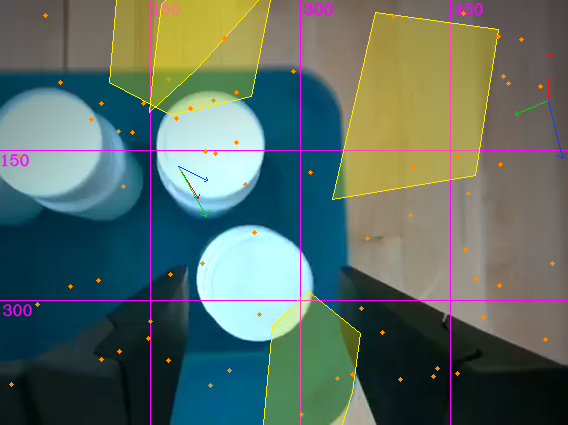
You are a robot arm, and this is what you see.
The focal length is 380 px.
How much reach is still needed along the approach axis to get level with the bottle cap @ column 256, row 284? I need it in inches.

Something like 0.5 in.

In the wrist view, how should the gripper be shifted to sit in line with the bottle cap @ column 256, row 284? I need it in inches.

Translate 0.1 in left and 0.3 in down.

